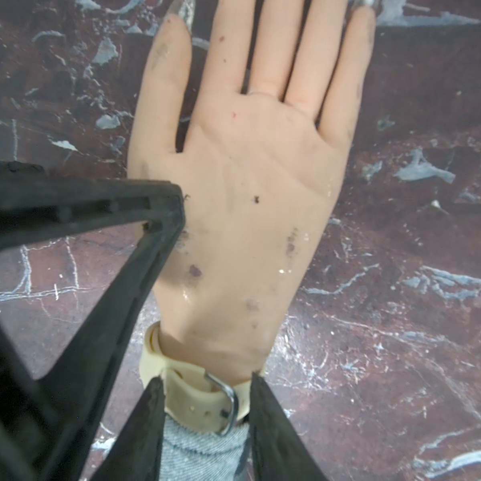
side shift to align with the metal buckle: right by 0.01 m
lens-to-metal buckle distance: 0.10 m
